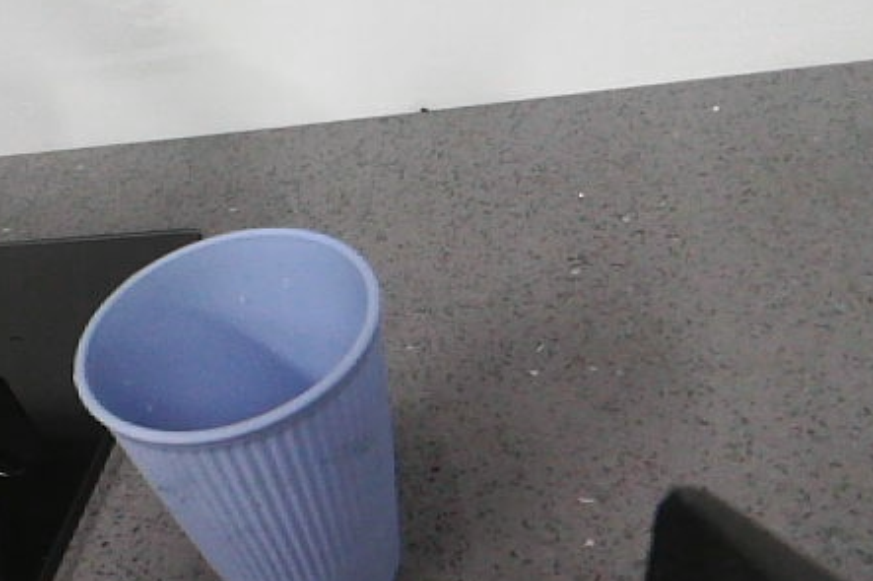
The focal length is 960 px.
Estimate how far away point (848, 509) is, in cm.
29.0
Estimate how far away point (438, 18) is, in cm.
49.2
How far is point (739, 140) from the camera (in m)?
0.441
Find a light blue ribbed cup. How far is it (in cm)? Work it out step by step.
Position in the image: (231, 367)
Edge pixels: (166, 258), (399, 555)
Apparent span = √((399 − 166)² + (555 − 258)²) = 377 px
Real span ≈ 11.5 cm
Distance from the camera = focal length × real span / apparent span = 960 × 11.5 / 377 = 29.3 cm
